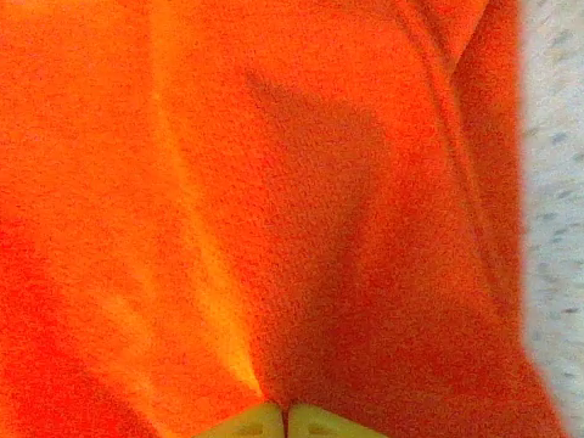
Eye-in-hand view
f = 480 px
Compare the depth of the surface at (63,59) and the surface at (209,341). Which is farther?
The surface at (63,59).
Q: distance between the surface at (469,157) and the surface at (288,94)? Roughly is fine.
About 2 in.
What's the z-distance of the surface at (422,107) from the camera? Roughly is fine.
About 5 in.
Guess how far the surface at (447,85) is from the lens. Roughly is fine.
About 5 in.
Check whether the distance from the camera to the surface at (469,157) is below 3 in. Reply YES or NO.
NO.
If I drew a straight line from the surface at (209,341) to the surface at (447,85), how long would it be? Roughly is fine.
About 4 in.
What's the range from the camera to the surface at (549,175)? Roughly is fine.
About 6 in.
